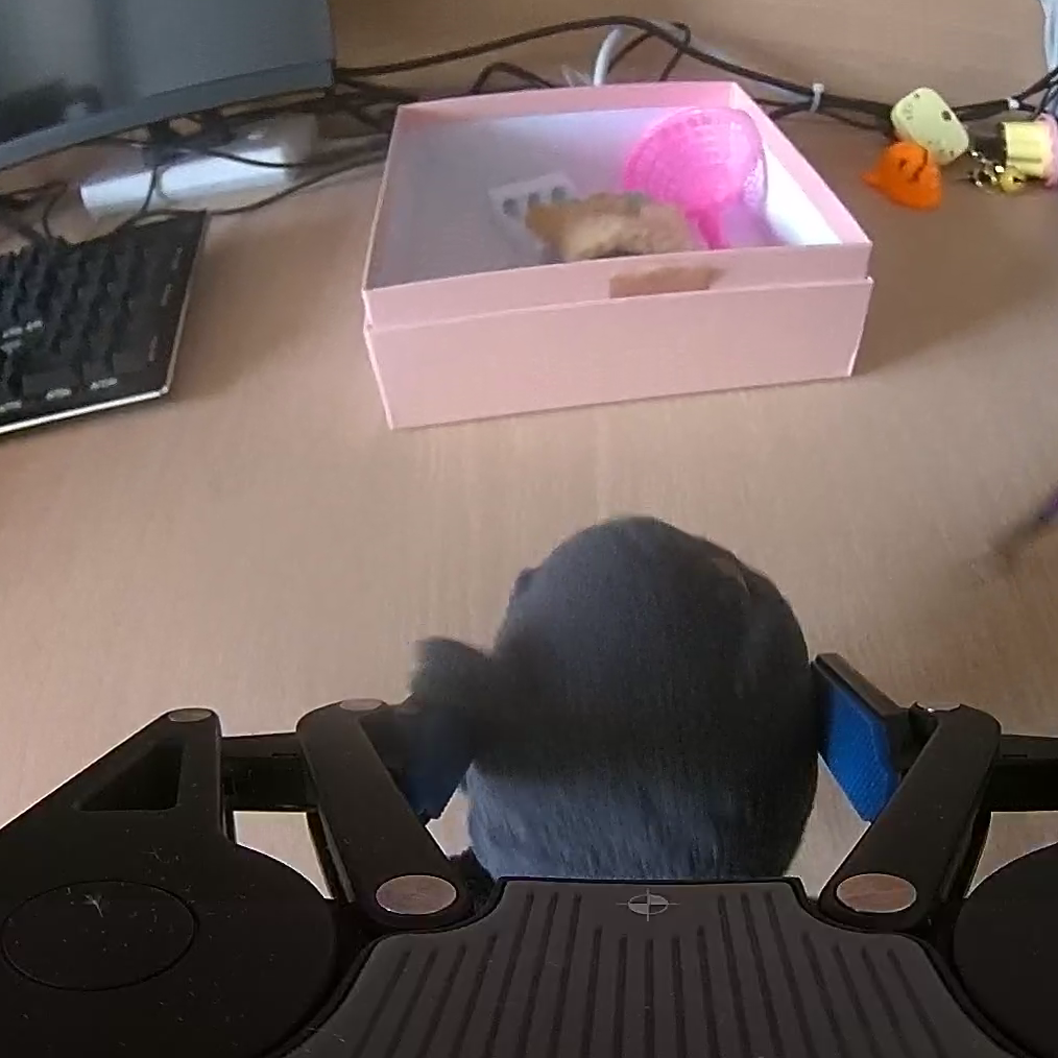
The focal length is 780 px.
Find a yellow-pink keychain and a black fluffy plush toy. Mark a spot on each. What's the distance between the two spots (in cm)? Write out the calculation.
Yellow-pink keychain: at (1030, 151), depth: about 47.5 cm
Black fluffy plush toy: at (654, 710), depth: about 10.7 cm
Offset across the image: about 38.4 cm
Depth offset = 47.5 - 10.7 = 36.8 cm
Total distance = sqrt(offset across the image^2 + depth offset^2) = sqrt(38.4^2 + 36.8^2) = 53.2 cm
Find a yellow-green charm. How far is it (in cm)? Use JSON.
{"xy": [931, 125], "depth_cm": 47.9}
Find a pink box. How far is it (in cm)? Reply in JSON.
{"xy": [616, 355], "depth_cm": 30.2}
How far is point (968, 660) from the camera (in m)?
0.242
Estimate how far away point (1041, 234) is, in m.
0.446
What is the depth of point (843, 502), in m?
0.288
